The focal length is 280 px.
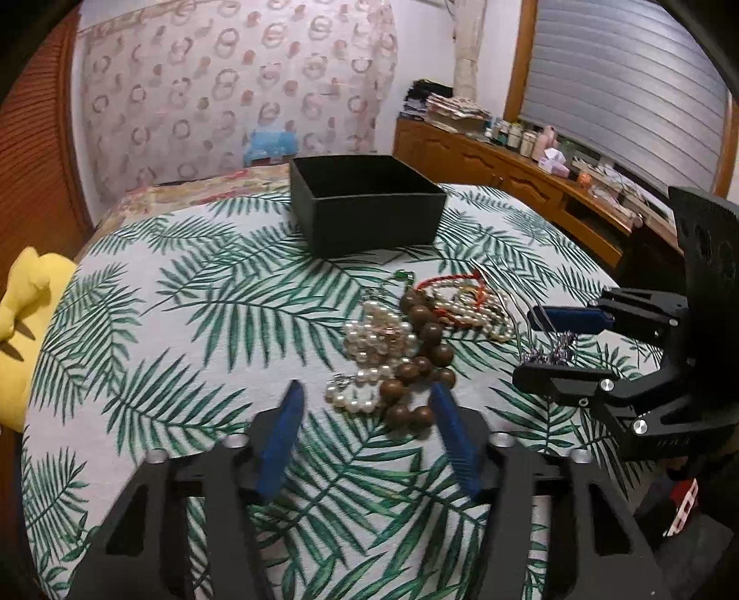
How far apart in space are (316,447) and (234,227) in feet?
0.78

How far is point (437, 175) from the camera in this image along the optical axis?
1715 mm

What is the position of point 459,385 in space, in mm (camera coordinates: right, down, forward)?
(57, 45, 169)

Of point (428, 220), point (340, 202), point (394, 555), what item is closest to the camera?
point (394, 555)

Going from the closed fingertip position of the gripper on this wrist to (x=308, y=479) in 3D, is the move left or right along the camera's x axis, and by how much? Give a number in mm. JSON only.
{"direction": "left", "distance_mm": 30}

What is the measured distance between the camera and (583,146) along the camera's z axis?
3.608 ft

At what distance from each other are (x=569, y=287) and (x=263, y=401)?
1.058ft

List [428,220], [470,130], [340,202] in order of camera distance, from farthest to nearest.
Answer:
[470,130] > [428,220] > [340,202]

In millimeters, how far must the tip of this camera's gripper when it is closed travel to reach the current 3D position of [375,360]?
40

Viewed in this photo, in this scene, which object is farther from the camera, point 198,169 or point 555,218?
point 198,169

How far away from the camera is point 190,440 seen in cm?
12.2

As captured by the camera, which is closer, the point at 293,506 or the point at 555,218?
the point at 293,506

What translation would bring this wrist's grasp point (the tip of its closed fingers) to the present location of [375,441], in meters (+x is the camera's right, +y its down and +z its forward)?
(0.004, 0.032, 0.009)

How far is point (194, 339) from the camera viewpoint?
168 mm

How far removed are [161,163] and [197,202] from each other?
3.368 ft

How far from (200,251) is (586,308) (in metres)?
0.32

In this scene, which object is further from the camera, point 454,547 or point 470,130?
point 470,130

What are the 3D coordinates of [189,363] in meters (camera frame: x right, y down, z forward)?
(-0.115, 0.032, 0.154)

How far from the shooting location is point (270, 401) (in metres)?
0.15

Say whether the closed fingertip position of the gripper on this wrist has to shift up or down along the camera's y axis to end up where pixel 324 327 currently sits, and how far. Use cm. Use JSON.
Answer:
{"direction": "up", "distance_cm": 2.6}

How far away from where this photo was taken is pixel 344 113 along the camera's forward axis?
1.71 meters

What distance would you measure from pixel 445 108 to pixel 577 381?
189.1 centimetres

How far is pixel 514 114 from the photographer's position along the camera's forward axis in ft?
4.58

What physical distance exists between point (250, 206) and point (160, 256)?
12.6 cm

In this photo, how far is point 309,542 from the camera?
0.10m

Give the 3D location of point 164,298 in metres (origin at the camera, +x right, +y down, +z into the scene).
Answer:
(-0.168, -0.013, 0.189)

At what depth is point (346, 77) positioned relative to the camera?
1.51 meters
